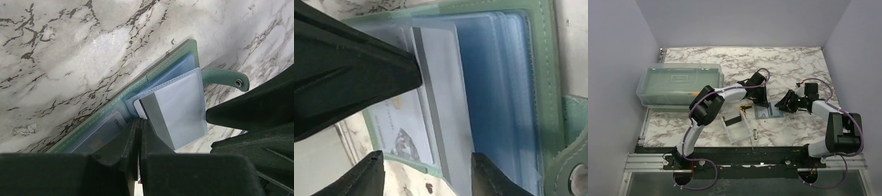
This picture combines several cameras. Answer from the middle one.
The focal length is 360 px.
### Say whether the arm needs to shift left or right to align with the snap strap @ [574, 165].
Right.

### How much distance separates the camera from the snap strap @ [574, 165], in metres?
~0.121m.

